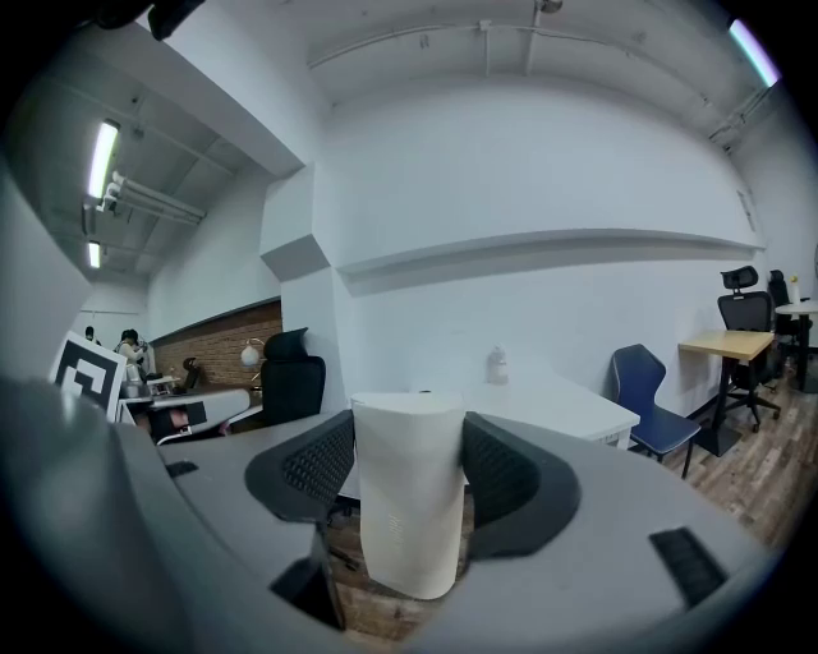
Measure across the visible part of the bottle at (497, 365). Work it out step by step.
Real span ≈ 19.9 cm
Opposite edges: (497, 345), (497, 385)
Span in the image = 385 - 345 = 40 px
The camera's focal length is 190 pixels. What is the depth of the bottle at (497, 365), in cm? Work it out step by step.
Depth = focal length * real span / span in the image = 190 * 19.9 / 40 = 94.5 cm
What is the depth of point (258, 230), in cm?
120.6
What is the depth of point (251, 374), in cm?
130.5
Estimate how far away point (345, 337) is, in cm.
100.3
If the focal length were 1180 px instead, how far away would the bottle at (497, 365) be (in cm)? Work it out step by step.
Depth = focal length * real span / span in the image = 1180 * 19.9 / 40 = 587.0 cm
